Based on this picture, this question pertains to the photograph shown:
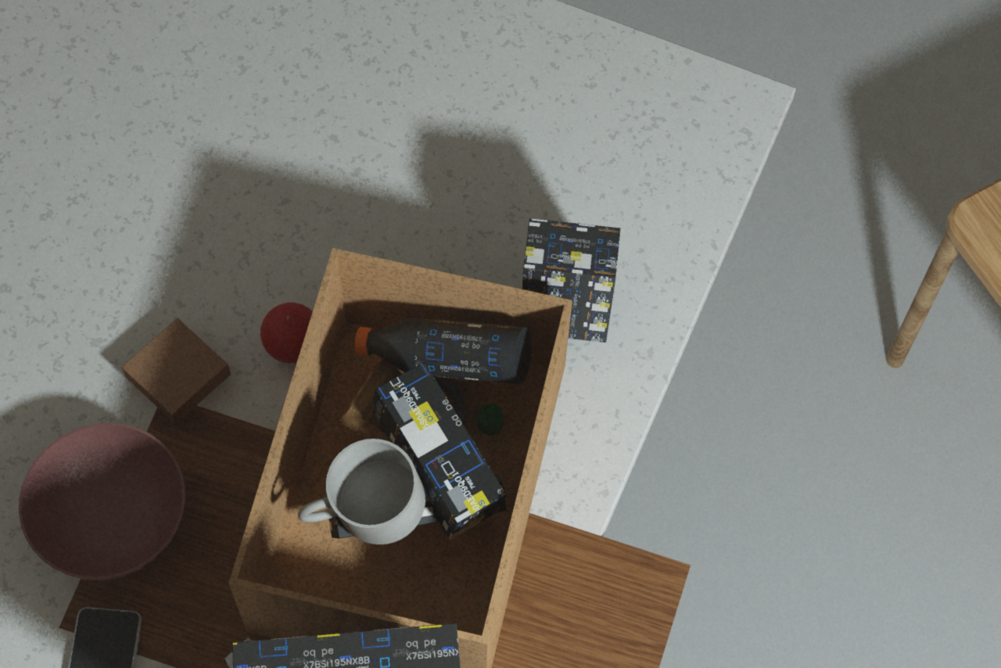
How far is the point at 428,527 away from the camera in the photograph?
6.840 feet

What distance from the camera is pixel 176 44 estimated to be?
234.6 centimetres

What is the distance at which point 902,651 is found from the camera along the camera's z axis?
9.241 ft

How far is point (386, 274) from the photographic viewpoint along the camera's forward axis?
2.051 metres

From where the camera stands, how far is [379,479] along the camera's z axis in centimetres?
197.8

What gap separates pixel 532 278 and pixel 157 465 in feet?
1.490

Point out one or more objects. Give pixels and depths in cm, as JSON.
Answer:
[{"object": "cap", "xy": [490, 419], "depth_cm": 211.3}]

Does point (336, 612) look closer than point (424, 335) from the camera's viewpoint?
Yes

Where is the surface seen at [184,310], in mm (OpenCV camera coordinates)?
(-361, -26, 2195)

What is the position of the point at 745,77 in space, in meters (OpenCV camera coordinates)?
(0.297, -0.311, 2.336)

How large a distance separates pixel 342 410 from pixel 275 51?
0.484m

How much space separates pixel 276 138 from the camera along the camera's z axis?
2.292 meters

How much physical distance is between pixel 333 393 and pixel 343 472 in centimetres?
20.9

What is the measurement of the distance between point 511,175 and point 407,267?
29.3 centimetres

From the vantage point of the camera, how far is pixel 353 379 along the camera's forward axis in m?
2.157

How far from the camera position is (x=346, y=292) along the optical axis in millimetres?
2114

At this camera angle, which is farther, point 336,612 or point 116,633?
point 116,633
